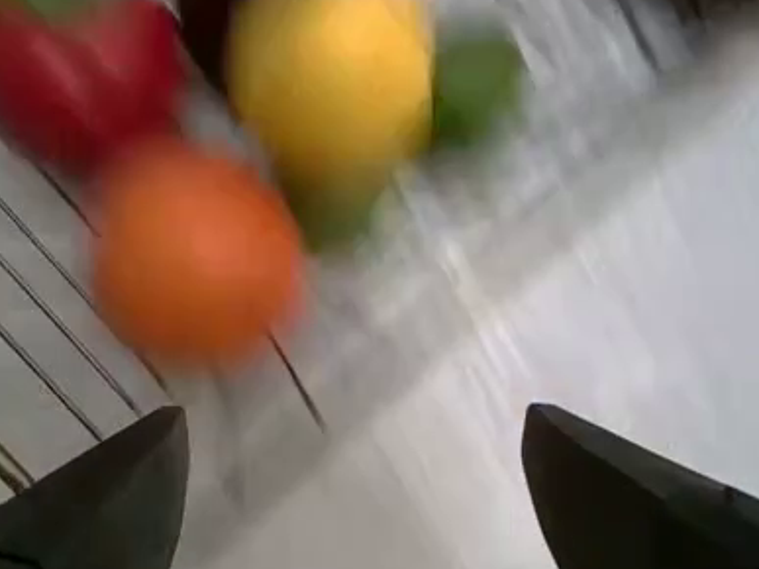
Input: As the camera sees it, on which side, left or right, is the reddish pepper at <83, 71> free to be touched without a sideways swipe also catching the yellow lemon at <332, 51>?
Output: Left
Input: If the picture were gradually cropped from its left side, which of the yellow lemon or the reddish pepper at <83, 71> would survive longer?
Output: The yellow lemon
